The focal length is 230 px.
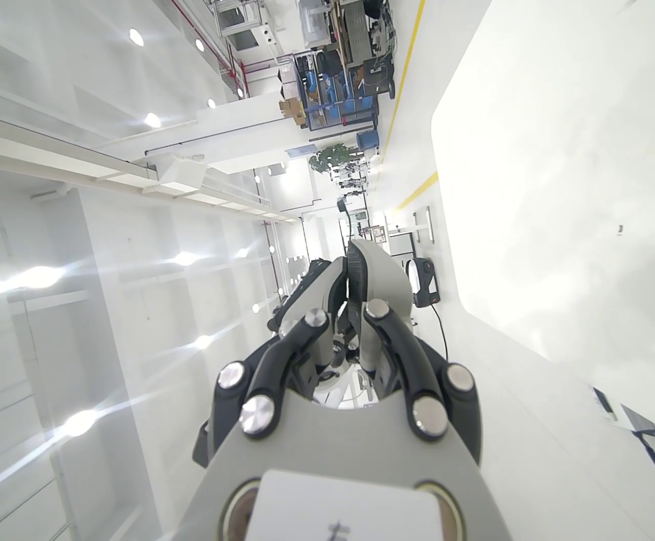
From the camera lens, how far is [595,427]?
1.07 metres

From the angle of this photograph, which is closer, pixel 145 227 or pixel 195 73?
pixel 145 227

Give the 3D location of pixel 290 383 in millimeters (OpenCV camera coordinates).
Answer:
(-18, 42, 73)

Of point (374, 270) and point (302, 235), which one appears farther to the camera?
point (302, 235)

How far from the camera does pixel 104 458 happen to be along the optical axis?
3.28 meters

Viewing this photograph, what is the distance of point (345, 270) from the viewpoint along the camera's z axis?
11.9cm

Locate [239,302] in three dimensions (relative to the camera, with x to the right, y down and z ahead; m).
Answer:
(-2.893, 1.336, 6.095)

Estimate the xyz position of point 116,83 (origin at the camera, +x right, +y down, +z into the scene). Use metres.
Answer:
(-4.080, -2.980, 4.016)

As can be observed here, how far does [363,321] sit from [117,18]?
6.97m

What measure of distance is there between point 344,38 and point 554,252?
4.54m

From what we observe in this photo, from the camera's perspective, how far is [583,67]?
0.25m

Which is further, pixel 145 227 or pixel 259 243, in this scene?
pixel 259 243

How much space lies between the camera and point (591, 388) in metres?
1.06

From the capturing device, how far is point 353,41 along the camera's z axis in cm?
344.2

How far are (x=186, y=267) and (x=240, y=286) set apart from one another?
4.952 feet

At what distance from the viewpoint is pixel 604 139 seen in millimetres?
240

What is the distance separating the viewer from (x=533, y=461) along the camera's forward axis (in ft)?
5.30

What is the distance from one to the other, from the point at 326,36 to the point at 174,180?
3.73 m

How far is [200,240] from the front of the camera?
554.8cm

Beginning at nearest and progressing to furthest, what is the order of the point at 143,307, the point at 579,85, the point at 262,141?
the point at 579,85
the point at 143,307
the point at 262,141

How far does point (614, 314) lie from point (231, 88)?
8.41 m

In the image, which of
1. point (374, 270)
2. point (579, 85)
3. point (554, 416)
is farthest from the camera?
point (554, 416)

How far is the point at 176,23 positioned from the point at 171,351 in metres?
6.92
